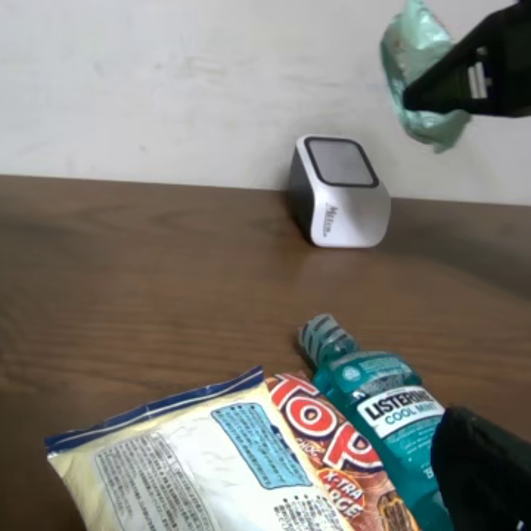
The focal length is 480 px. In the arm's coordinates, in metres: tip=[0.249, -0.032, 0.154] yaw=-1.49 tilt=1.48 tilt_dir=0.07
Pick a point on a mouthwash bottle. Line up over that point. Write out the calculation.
Mouthwash bottle: pixel (390, 427)
Going straight down, the gripper lands: below the image
Error right in the image ≈ 0.124 m
Error up in the image ≈ 0.120 m
Image right, in the arm's axes = (cos(yaw), sin(yaw)) = (cos(-1.49), sin(-1.49)) = (0.081, -0.997)
Image up, in the arm's axes = (-sin(yaw), cos(yaw)) = (0.997, 0.081)
Move = error right · image right + error up · image up = 0.124 · (0.081, -0.997) + 0.120 · (0.997, 0.081) = (0.130, -0.114) m
Goal = tip + move = (0.249, -0.032) + (0.130, -0.114) = (0.379, -0.146) m
Length of the move = √(0.130² + (-0.114)²) = 0.173 m
Lined up already (within 0.02 m)? 0.173 ≥ 0.02, so no
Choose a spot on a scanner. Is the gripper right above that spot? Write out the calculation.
Scanner: pixel (338, 191)
Going straight down, the gripper lands: below the image
Error right in the image ≈ 0.151 m
Error up in the image ≈ 0.389 m
Image right, in the arm's axes = (cos(yaw), sin(yaw)) = (cos(-1.49), sin(-1.49)) = (0.081, -0.997)
Image up, in the arm's axes = (-sin(yaw), cos(yaw)) = (0.997, 0.081)
Move = error right · image right + error up · image up = 0.151 · (0.081, -0.997) + 0.389 · (0.997, 0.081) = (0.400, -0.119) m
Goal = tip + move = (0.249, -0.032) + (0.400, -0.119) = (0.649, -0.151) m
Length of the move = √(0.400² + (-0.119)²) = 0.417 m
Lined up (within 0.02 m)? 0.417 ≥ 0.02, so no
